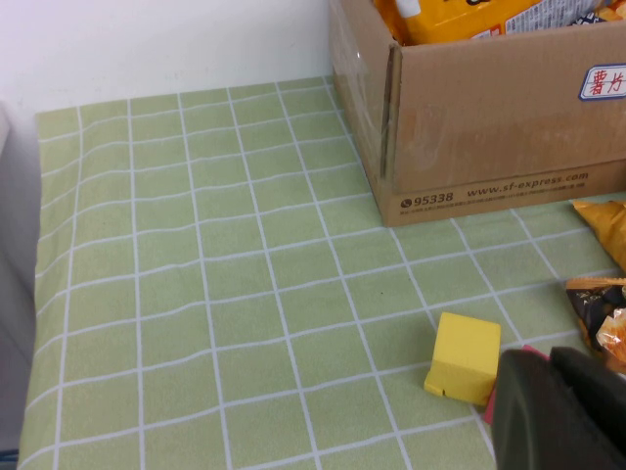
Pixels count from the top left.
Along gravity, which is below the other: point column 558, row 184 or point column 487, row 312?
point column 487, row 312

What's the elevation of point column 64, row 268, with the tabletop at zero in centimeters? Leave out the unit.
0.0

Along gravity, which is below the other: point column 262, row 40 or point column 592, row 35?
point column 262, row 40

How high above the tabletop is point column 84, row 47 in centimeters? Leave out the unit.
6.3

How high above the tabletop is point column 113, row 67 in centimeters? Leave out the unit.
3.9

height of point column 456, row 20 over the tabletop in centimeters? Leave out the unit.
15.8

